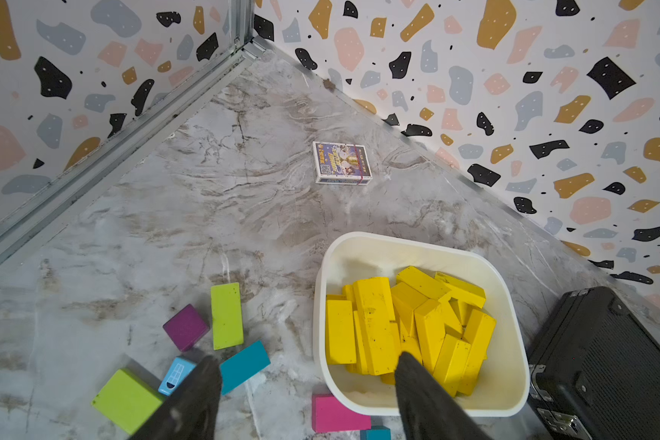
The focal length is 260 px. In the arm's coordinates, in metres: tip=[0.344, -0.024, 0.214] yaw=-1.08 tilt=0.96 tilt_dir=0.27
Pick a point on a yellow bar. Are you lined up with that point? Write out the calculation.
Yellow bar: at (455, 349)
Where the gripper would land if lowered straight down: (255, 360)
Error right in the image ≈ 0.213 m
Error up in the image ≈ 0.009 m
Image right, in the arm's axes = (cos(yaw), sin(yaw)) = (cos(-1.08), sin(-1.08)) = (0.471, -0.882)
Image up, in the arm's axes = (-sin(yaw), cos(yaw)) = (0.882, 0.471)
Move = error right × image right + error up × image up = 0.213 × (0.471, -0.882) + 0.009 × (0.882, 0.471) = (0.108, -0.184) m
Goal = tip + move = (0.344, -0.024) + (0.108, -0.184) = (0.452, -0.208) m
Distance to move = √(0.108² + (-0.184)²) = 0.213 m
Lined up (within 0.02 m)? 0.213 ≥ 0.02, so no
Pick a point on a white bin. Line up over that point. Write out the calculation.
White bin: at (362, 255)
Where the gripper would land if lowered straight down: (255, 360)
Error right in the image ≈ 0.124 m
Error up in the image ≈ 0.108 m
Image right, in the arm's axes = (cos(yaw), sin(yaw)) = (cos(-1.08), sin(-1.08)) = (0.471, -0.882)
Image up, in the arm's axes = (-sin(yaw), cos(yaw)) = (0.882, 0.471)
Move = error right × image right + error up × image up = 0.124 × (0.471, -0.882) + 0.108 × (0.882, 0.471) = (0.154, -0.059) m
Goal = tip + move = (0.344, -0.024) + (0.154, -0.059) = (0.498, -0.083) m
Distance to move = √(0.154² + (-0.059)²) = 0.165 m
Lined up already (within 0.02 m)? 0.165 ≥ 0.02, so no
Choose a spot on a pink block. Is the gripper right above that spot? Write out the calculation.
Pink block: at (334, 418)
Where the gripper would land if lowered straight down: (255, 360)
Error right in the image ≈ 0.084 m
Error up in the image ≈ -0.049 m
Image right, in the arm's axes = (cos(yaw), sin(yaw)) = (cos(-1.08), sin(-1.08)) = (0.471, -0.882)
Image up, in the arm's axes = (-sin(yaw), cos(yaw)) = (0.882, 0.471)
Move = error right × image right + error up × image up = 0.084 × (0.471, -0.882) + (-0.049) × (0.882, 0.471) = (-0.004, -0.097) m
Goal = tip + move = (0.344, -0.024) + (-0.004, -0.097) = (0.340, -0.121) m
Distance to move = √((-0.004)² + (-0.097)²) = 0.097 m
Lined up (within 0.02 m)? 0.097 ≥ 0.02, so no
